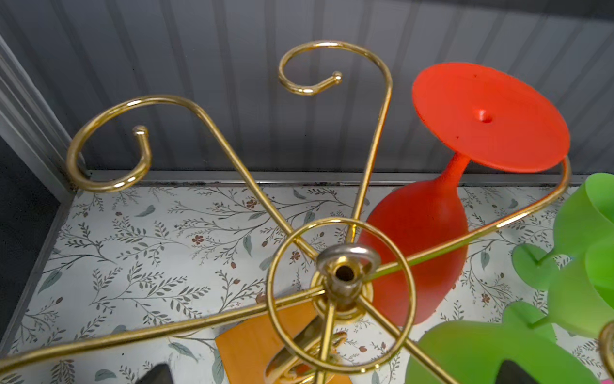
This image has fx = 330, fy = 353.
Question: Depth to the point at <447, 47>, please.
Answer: Roughly 419 millimeters from the viewpoint.

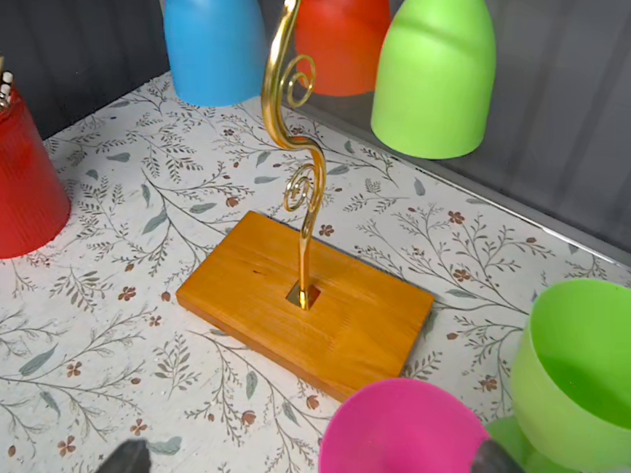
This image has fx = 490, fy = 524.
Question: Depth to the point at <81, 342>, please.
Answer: Roughly 457 millimeters from the viewpoint.

